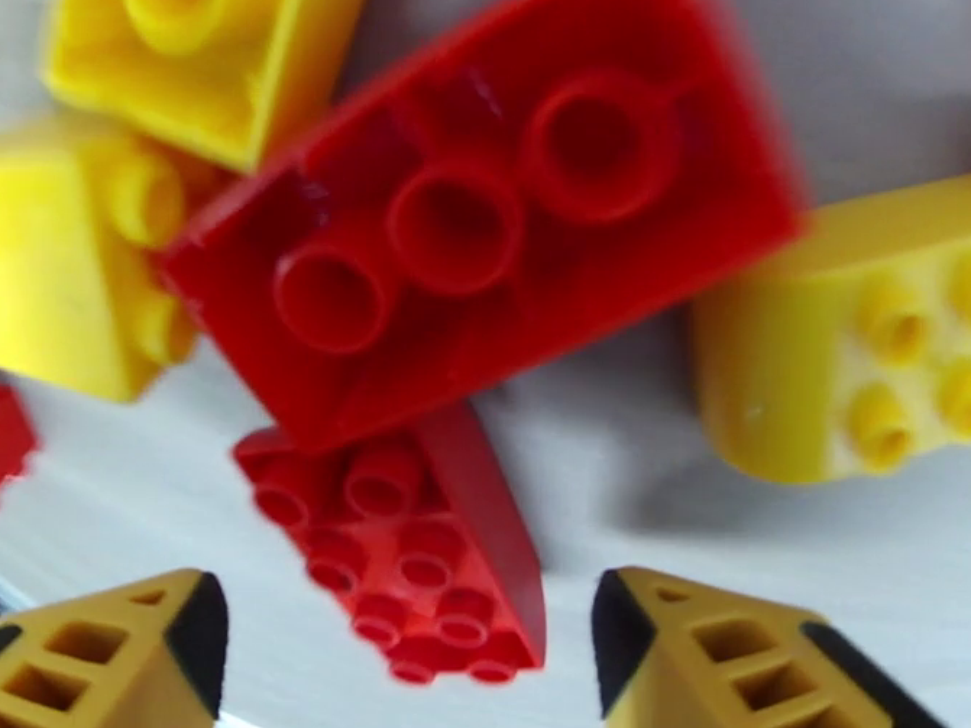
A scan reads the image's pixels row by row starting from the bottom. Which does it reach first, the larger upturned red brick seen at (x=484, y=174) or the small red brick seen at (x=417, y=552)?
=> The small red brick
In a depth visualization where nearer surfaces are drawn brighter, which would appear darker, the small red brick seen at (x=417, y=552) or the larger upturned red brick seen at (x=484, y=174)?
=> The small red brick
